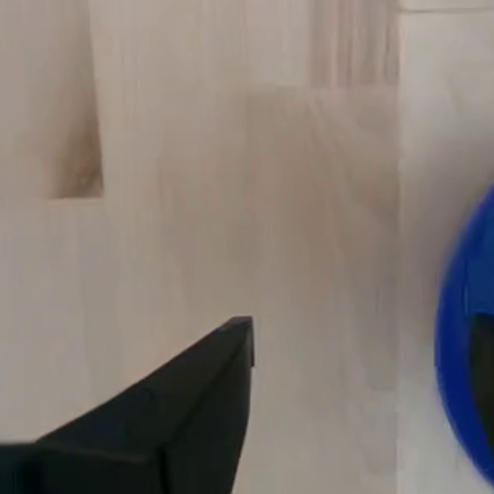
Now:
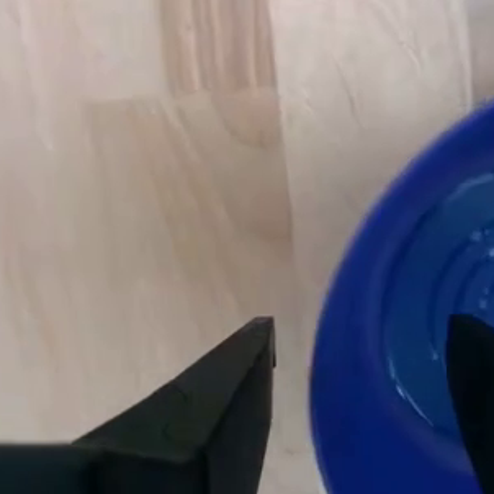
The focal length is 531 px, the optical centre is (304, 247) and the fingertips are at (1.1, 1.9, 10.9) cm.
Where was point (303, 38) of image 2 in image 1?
[423, 51]
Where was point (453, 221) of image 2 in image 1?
out of view
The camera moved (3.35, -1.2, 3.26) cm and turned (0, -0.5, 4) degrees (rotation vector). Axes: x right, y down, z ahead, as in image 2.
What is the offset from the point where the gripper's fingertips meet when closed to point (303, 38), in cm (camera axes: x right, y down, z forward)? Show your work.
Match in image 1: (423, 51)
Lens distortion: small
Corrected for the turn = (423, 51) rotated by (0, 0.5, -4) degrees = (414, 43)
Shift in x = 414 - 303 = 111 px
Pixels from centre = 414 - 304 = 110 px
Depth = (focal length · move right - pixels from centre · move ahead) / shift = (531 · 3.35 - 110 · 3.26) / 111 = (1778.85 - 358.6) / 111 = 1420.25 / 111 = 12.8 cm
Right of the camera = (x - centre x) · depth / focal length = (303 - 304) · 12.8 / 531 = 0.0 cm
Down from the camera = (y - centre y) · depth / focal length = (38 - 247) · 12.8 / 531 = -5.0 cm
From the fingertips = (right, down, depth) - fingertips = (0.0, -5.0, 12.8) - (1.1, 1.9, 10.9) = (-1.1, -6.9, 1.9) cm
Between the fingers? no
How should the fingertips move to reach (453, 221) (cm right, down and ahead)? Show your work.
Match in image 1: out of view, so can't triangulate
Estimated depth ≈ 12.7 cm
Right of the camera = (x - centre x) · depth / focal length = (453 - 304) · 12.7 / 531 = 3.6 cm
Down from the camera = (y - centre y) · depth / focal length = (221 - 247) · 12.7 / 531 = -0.6 cm
From the fingertips = (right, down, depth) - fingertips = (3.6, -0.6, 12.7) - (1.1, 1.9, 10.9) = (2.5, -2.5, 1.8) cm
Between the fingers? no
